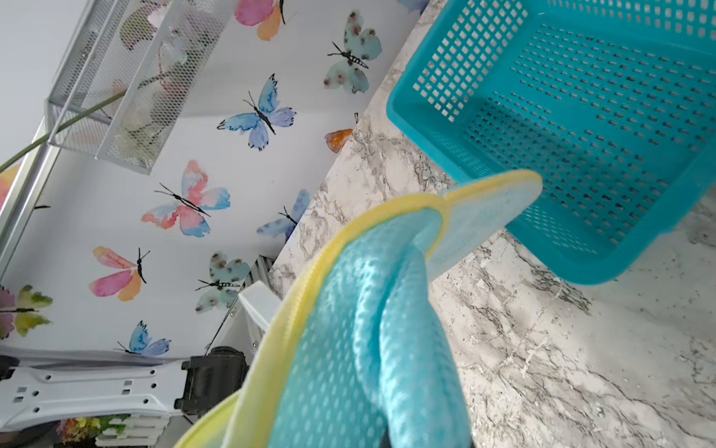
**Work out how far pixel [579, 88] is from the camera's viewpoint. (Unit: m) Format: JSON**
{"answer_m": 0.362}

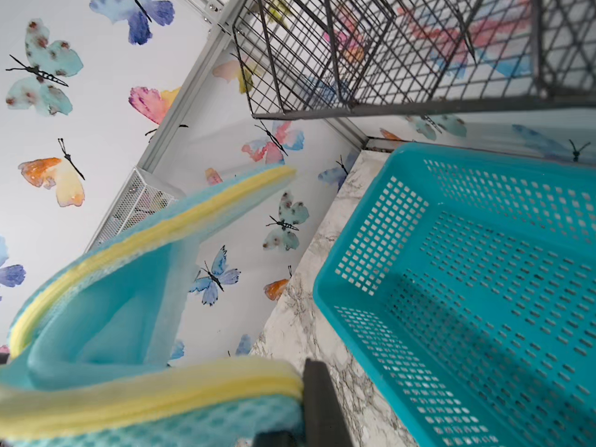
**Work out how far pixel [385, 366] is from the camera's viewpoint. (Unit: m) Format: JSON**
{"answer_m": 0.354}

